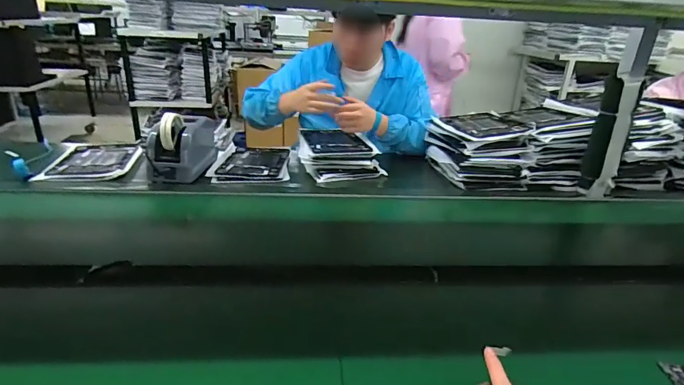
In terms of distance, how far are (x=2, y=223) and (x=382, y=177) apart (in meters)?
1.37

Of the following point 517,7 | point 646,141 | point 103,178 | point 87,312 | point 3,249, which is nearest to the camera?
point 87,312

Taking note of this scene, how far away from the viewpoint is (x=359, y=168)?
43.07 inches

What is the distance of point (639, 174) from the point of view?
3.683 ft

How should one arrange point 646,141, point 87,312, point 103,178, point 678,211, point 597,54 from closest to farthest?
point 87,312 < point 103,178 < point 646,141 < point 678,211 < point 597,54

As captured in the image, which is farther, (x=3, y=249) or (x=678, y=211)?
(x=3, y=249)

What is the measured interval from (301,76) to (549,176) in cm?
78.5

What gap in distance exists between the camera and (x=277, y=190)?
3.473ft

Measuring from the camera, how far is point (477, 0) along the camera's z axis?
0.87 meters

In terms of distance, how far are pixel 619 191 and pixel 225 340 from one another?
103.2 cm

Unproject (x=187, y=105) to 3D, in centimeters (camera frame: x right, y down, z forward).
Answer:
(-98.0, -55.0, 257.1)

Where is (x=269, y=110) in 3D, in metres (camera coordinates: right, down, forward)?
(-0.217, -0.247, 1.216)

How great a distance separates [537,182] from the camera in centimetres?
107.3

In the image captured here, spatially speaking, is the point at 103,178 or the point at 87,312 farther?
the point at 103,178

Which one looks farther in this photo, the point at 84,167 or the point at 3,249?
the point at 3,249

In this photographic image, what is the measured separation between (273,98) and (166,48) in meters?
1.69

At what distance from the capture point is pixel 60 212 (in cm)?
106.2

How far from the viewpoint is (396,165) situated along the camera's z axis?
1.25m

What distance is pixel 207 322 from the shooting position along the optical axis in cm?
80.4

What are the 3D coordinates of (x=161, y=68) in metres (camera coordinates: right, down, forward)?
(-1.101, -0.757, 2.479)

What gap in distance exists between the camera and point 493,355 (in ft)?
1.43

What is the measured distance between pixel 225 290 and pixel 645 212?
47.69 inches

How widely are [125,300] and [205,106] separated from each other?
209.0cm
